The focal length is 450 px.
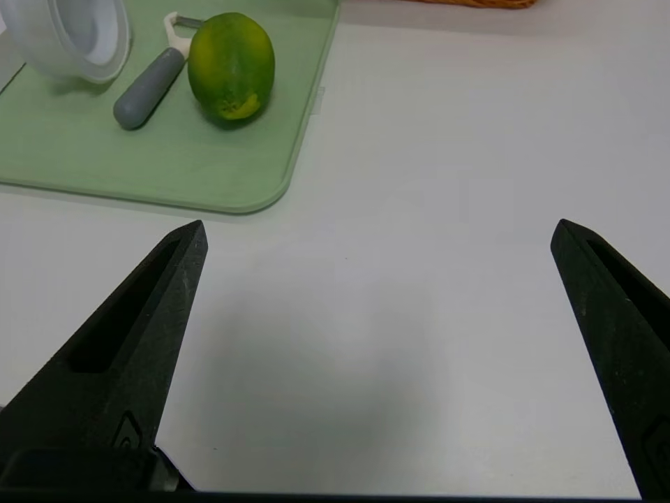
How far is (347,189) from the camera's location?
1.043 feet

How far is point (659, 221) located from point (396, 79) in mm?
218

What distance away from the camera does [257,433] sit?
240mm

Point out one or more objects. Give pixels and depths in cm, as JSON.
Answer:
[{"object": "lime", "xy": [230, 64], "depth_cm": 30.1}, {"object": "green tray", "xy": [98, 168], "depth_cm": 33.5}]

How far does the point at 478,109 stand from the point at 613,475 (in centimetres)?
25.9

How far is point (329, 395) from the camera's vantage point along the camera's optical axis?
9.79 inches

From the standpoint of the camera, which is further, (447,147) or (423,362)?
(447,147)

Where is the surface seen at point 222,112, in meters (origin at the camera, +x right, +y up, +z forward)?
(-0.078, 0.097, 0.317)

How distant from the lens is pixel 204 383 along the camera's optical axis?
255 millimetres

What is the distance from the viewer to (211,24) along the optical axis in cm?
31.3

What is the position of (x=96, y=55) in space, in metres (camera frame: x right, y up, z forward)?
(-0.192, 0.158, 0.366)

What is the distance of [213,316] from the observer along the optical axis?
0.900ft

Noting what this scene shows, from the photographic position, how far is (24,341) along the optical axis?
0.890 ft

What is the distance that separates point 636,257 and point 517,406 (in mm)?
129

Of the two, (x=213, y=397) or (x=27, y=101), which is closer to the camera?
(x=213, y=397)

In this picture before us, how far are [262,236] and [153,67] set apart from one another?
17.7 centimetres

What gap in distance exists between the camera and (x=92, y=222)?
312 mm
